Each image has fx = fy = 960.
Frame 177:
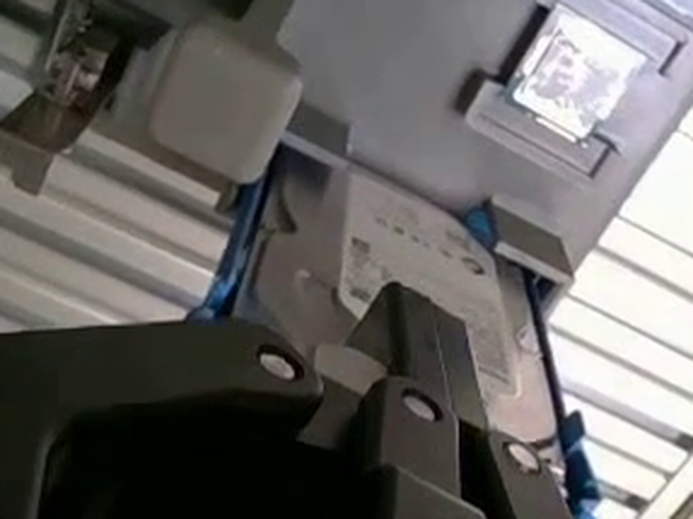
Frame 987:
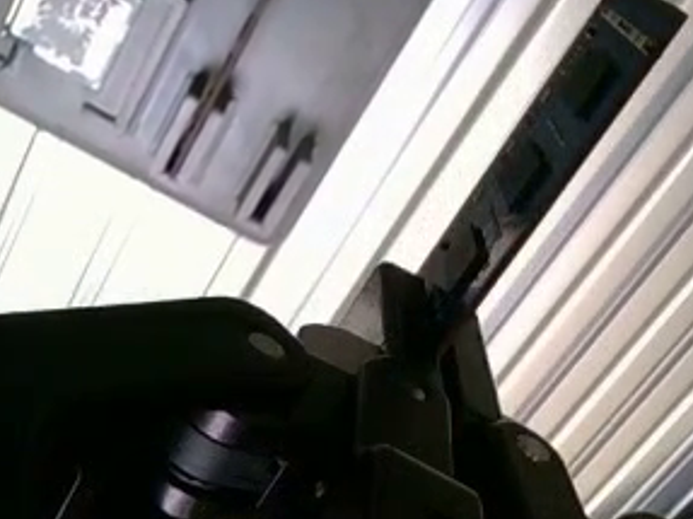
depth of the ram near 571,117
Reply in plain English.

I'd estimate 13.1 centimetres.

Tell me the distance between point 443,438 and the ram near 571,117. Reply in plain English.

Around 4.9 centimetres.

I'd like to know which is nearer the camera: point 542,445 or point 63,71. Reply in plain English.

Point 542,445 is nearer.

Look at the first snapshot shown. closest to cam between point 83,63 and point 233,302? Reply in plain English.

Point 233,302 is in front.

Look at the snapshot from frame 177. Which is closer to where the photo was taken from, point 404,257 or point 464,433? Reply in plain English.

Should be point 464,433.

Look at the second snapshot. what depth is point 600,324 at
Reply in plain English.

It's about 41.7 centimetres away.

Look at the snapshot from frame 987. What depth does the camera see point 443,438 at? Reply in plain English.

About 11.1 centimetres.

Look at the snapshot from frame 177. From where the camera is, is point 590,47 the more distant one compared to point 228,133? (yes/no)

Yes.

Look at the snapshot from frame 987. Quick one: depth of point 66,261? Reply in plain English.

Around 40.3 centimetres.

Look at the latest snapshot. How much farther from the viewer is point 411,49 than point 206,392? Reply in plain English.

26.5 centimetres behind.

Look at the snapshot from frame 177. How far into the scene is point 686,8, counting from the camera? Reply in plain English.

I'd say 33.1 centimetres.

